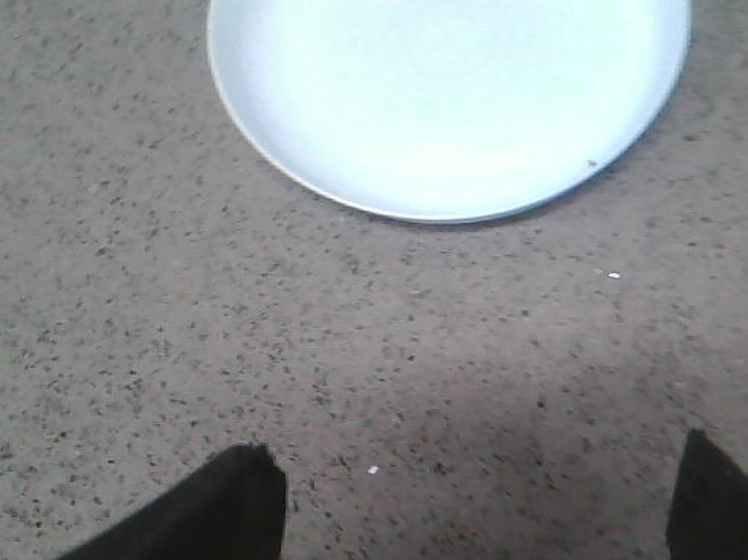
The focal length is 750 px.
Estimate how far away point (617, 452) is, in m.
0.248
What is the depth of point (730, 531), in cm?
9.4
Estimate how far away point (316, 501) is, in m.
0.250
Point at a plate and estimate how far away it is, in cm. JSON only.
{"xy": [417, 110], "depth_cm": 30.0}
